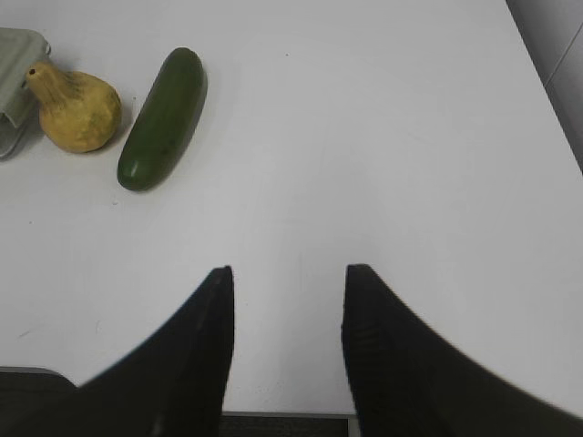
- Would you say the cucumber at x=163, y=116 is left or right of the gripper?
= left
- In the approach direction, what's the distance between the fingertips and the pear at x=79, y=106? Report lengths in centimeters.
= 30.0
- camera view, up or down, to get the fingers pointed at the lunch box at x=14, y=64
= up
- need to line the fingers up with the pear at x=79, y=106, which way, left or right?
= left
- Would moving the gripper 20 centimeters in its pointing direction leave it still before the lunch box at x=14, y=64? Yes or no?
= Yes.
